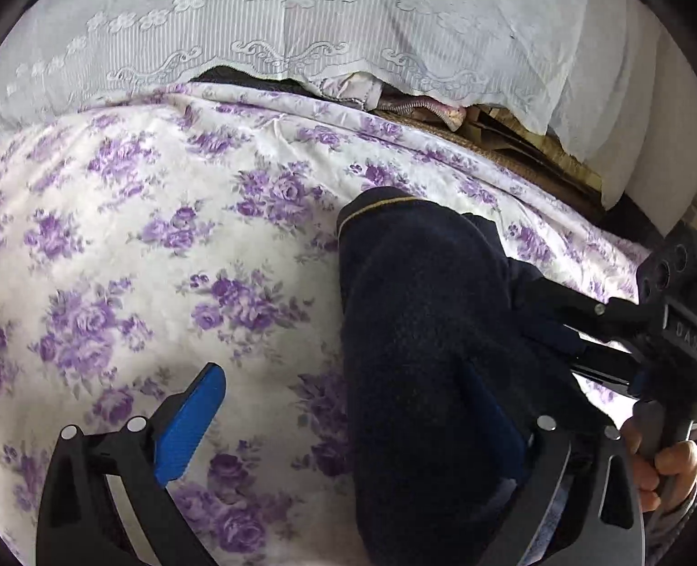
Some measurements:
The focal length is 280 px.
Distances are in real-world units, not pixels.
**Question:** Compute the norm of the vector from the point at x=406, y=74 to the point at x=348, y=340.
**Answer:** approximately 39.9 cm

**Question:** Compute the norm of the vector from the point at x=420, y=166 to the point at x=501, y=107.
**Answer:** approximately 28.7 cm

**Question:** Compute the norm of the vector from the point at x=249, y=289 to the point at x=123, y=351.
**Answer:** approximately 7.8 cm

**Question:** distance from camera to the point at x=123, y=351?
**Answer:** approximately 10.0 cm

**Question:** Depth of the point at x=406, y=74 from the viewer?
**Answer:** approximately 32.2 cm

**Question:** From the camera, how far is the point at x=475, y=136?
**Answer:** approximately 41.9 cm

